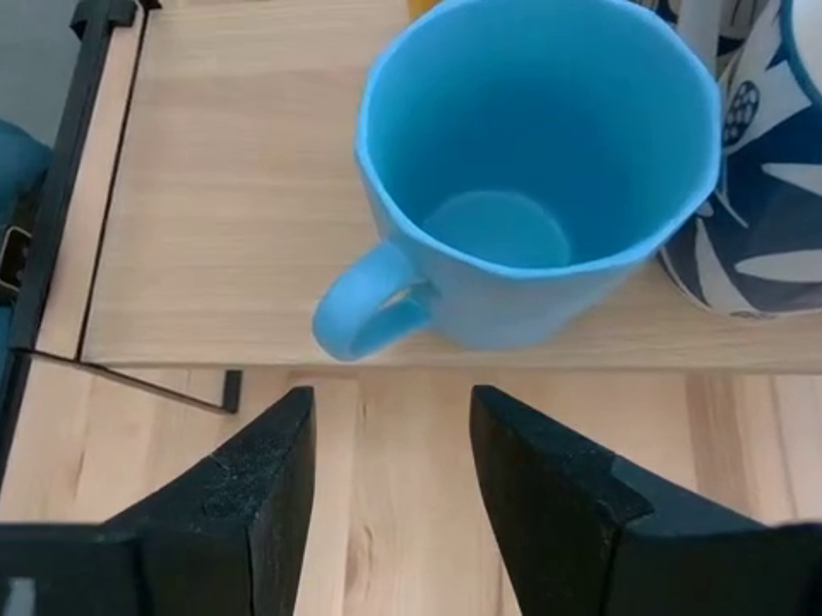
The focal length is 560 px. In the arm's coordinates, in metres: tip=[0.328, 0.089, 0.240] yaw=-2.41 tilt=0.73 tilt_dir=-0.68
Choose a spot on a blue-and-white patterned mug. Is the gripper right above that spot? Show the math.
Blue-and-white patterned mug: pixel (783, 248)
Going straight down, the gripper lands at: (423, 483)
Offset right in the picture ≈ 0.106 m
Offset up in the picture ≈ 0.050 m
Picture right, in the arm's axes = (cos(yaw), sin(yaw)) = (cos(-2.41), sin(-2.41)) = (-0.744, -0.668)
Picture up, in the arm's axes = (-sin(yaw), cos(yaw)) = (0.668, -0.744)
Move = offset right × picture right + offset up × picture up = 0.106 × (-0.744, -0.668) + 0.050 × (0.668, -0.744) = (-0.045, -0.108) m
Goal = tip + move = (0.328, 0.089) + (-0.045, -0.108) = (0.283, -0.019) m
Distance to move = √((-0.045)² + (-0.108)²) = 0.117 m
Lined up (within 0.02 m)? 0.117 ≥ 0.02, so no
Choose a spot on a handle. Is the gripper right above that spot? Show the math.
Handle: pixel (360, 322)
Going straight down, the gripper lands at: (423, 483)
Offset right in the picture ≈ -0.012 m
Offset up in the picture ≈ 0.030 m
Picture right, in the arm's axes = (cos(yaw), sin(yaw)) = (cos(-2.41), sin(-2.41)) = (-0.744, -0.668)
Picture up, in the arm's axes = (-sin(yaw), cos(yaw)) = (0.668, -0.744)
Move = offset right × picture right + offset up × picture up = -0.012 × (-0.744, -0.668) + 0.030 × (0.668, -0.744) = (0.029, -0.014) m
Goal = tip + move = (0.328, 0.089) + (0.029, -0.014) = (0.357, 0.075) m
Distance to move = √(0.029² + (-0.014)²) = 0.032 m
Lined up (within 0.02 m)? 0.032 ≥ 0.02, so no
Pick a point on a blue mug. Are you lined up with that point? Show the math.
Blue mug: pixel (540, 136)
Going straight down, the gripper lands at: (423, 483)
Offset right in the picture ≈ 0.050 m
Offset up in the picture ≈ 0.110 m
Picture right, in the arm's axes = (cos(yaw), sin(yaw)) = (cos(-2.41), sin(-2.41)) = (-0.744, -0.668)
Picture up, in the arm's axes = (-sin(yaw), cos(yaw)) = (0.668, -0.744)
Move = offset right × picture right + offset up × picture up = 0.050 × (-0.744, -0.668) + 0.110 × (0.668, -0.744) = (0.036, -0.115) m
Goal = tip + move = (0.328, 0.089) + (0.036, -0.115) = (0.364, -0.026) m
Distance to move = √(0.036² + (-0.115)²) = 0.121 m
Lined up (within 0.02 m)? 0.121 ≥ 0.02, so no
